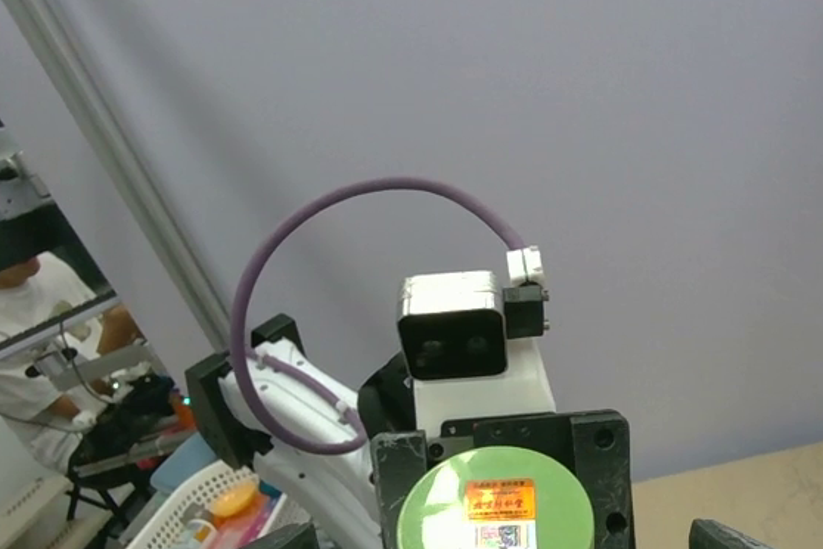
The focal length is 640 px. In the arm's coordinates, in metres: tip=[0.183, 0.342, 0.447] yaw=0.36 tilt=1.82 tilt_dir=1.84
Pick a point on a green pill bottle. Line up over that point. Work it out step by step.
Green pill bottle: at (494, 526)
Going straight down, the gripper lands at: (509, 542)
Gap right in the picture ≈ -0.003 m
Gap up in the picture ≈ 0.006 m
Picture right, in the arm's axes = (cos(yaw), sin(yaw)) = (cos(0.36), sin(0.36)) = (0.936, 0.352)
Picture up, in the arm's axes = (-sin(yaw), cos(yaw)) = (-0.352, 0.936)
Move = gap right × picture right + gap up × picture up = -0.003 × (0.936, 0.352) + 0.006 × (-0.352, 0.936) = (-0.005, 0.005) m
Goal = tip + move = (0.183, 0.342) + (-0.005, 0.005) = (0.178, 0.347) m
Distance to move = √((-0.005)² + 0.005²) = 0.007 m
Already lined up (within 0.02 m)? 0.007 < 0.02, so yes
